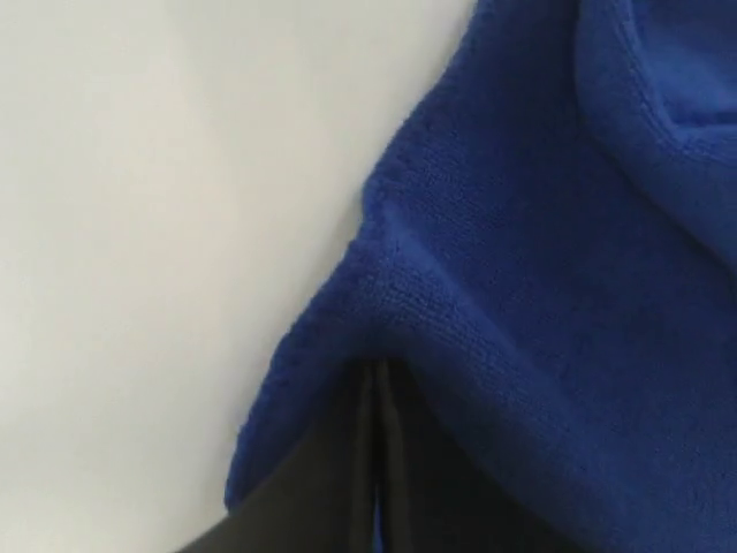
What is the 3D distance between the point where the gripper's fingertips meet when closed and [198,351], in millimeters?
39

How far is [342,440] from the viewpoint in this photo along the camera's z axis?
0.277ft

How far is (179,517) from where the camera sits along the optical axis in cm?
12.2

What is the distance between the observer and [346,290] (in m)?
0.111

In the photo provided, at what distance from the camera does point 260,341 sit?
12.5 cm

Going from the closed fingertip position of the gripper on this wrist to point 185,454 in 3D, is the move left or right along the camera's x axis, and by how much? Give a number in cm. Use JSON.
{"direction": "left", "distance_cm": 4.0}

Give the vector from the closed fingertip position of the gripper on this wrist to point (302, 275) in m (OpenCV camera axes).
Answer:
(-0.016, -0.026, 0.006)

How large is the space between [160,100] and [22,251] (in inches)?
1.57

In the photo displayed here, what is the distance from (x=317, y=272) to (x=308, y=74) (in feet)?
0.142

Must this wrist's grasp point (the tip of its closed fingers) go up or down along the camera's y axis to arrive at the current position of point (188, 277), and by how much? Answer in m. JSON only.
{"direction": "up", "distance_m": 0.026}

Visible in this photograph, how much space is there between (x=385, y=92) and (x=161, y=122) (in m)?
0.048

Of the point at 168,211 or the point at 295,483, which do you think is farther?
the point at 168,211

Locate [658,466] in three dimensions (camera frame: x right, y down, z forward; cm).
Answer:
(6.0, 4.4, 11.8)

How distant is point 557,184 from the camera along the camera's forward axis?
119 mm

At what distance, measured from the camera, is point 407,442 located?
84 mm

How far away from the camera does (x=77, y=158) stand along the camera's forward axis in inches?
4.47

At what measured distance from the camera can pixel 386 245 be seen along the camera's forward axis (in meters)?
0.110

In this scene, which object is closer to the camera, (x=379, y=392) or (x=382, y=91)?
(x=379, y=392)

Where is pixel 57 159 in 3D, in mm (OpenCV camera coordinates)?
(-61, -18, 112)

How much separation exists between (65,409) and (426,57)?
0.107 metres

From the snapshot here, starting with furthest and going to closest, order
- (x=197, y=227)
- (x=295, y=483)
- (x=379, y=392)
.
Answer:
(x=197, y=227)
(x=379, y=392)
(x=295, y=483)

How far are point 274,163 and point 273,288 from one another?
0.090 feet

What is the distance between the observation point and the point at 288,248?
4.92 inches

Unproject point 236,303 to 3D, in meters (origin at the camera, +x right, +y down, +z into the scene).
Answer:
(-0.028, 0.011, 0.123)

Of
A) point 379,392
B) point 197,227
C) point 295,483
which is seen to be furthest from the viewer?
point 197,227

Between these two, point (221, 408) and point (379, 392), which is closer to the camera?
point (379, 392)

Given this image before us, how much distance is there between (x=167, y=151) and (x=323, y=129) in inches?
1.30
